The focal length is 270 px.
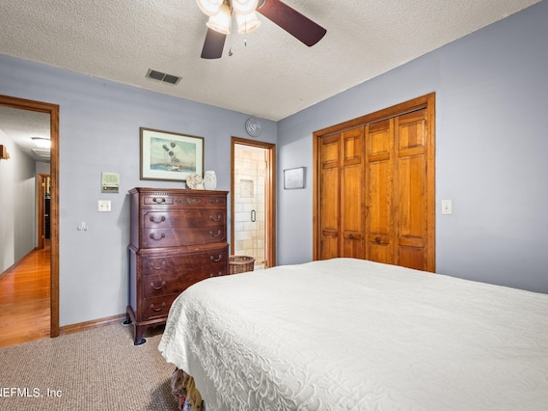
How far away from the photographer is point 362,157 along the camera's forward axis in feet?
10.1

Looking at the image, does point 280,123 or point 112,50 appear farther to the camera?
point 280,123

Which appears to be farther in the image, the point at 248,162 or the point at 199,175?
the point at 248,162

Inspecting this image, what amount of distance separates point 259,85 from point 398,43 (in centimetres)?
138

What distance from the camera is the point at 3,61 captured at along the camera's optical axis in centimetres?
232

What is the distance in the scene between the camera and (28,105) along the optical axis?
244cm

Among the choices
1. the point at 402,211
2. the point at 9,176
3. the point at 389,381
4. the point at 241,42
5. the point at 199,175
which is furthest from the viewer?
the point at 9,176

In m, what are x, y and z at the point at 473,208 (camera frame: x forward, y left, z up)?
(2.19, -1.55, -0.03)

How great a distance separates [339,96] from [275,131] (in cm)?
123

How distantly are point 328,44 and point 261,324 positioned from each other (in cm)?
224

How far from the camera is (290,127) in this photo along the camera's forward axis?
157 inches

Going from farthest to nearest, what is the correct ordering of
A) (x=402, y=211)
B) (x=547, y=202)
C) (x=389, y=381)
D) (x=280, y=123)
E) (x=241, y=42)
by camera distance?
(x=280, y=123)
(x=402, y=211)
(x=241, y=42)
(x=547, y=202)
(x=389, y=381)

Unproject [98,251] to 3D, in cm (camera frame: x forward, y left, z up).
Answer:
(277, 181, -47)

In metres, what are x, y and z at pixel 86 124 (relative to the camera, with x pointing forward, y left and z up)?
(2.70, 1.90, 0.81)

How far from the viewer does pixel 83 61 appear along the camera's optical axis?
2439 millimetres

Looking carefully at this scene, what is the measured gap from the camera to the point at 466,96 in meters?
2.23

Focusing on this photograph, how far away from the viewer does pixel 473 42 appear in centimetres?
219

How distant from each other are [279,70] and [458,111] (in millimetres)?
1605

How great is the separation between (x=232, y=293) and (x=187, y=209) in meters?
1.62

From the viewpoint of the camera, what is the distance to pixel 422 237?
2.53 metres

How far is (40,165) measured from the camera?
752 cm

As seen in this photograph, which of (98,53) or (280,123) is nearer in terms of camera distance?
(98,53)

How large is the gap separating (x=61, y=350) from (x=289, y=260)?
2.71 m
